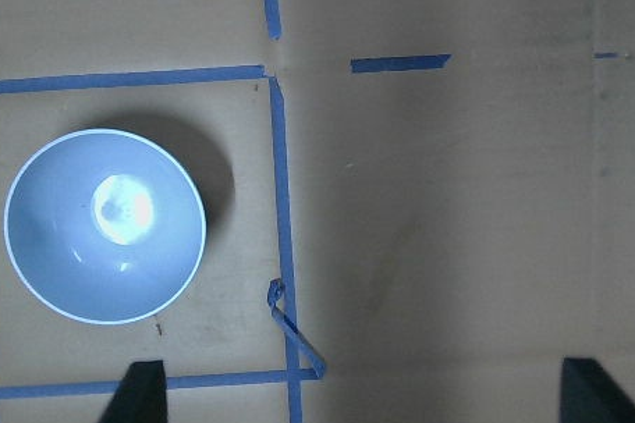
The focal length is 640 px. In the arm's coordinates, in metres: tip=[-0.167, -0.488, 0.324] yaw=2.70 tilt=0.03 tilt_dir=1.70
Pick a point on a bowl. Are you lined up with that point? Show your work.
Bowl: at (105, 214)
Where the gripper would land: (327, 155)
Error right in the picture: about -0.167 m
Error up in the picture: about -0.044 m
Picture right, in the arm's axes = (cos(yaw), sin(yaw)) = (cos(2.70), sin(2.70)) = (-0.904, 0.427)
Picture up, in the arm's axes = (-sin(yaw), cos(yaw)) = (-0.427, -0.904)
Move = error right * picture right + error up * picture up = -0.167 * (-0.904, 0.427) + (-0.044) * (-0.427, -0.904) = (0.170, -0.032) m
Target = tip + move = (-0.167, -0.488) + (0.170, -0.032) = (0.003, -0.520) m
Length of the move = sqrt(0.170^2 + (-0.032)^2) = 0.173 m
Lined up (within 0.02 m)? 0.173 >= 0.02, so no
